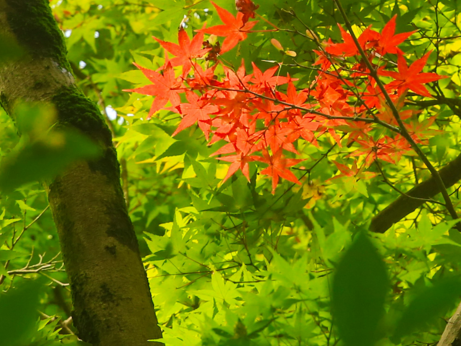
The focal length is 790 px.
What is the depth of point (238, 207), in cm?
100.7
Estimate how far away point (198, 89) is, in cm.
91.2
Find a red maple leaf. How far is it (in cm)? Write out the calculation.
Position in the image: (410, 77)
Opposite edges: (381, 74), (443, 75)
Apparent span = sqrt((443 - 381)^2 + (75 - 74)^2) = 62 px
Actual span: about 6.9 cm
Depth = focal length * actual span / apparent span = 790 * 6.9 / 62 = 87.9 cm
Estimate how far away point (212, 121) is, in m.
0.937
